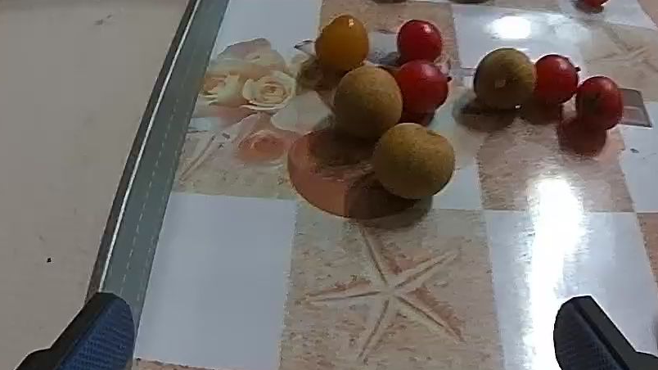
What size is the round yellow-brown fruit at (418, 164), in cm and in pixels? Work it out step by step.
Actual size ≈ 2.6 cm
Endpoints: (376, 146), (450, 178)
Apparent size = √((450 − 376)² + (178 − 146)²) = 81 px
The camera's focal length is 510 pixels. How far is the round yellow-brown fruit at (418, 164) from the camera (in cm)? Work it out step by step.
Distance from the camera = focal length × actual size ÷ apparent size = 510 × 2.6 ÷ 81 = 16.4 cm
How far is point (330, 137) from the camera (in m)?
0.191
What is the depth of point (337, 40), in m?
0.201
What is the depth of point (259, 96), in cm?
20.3
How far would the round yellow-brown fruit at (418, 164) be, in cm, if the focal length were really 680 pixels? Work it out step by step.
Distance from the camera = focal length × actual size ÷ apparent size = 680 × 2.6 ÷ 81 = 21.8 cm
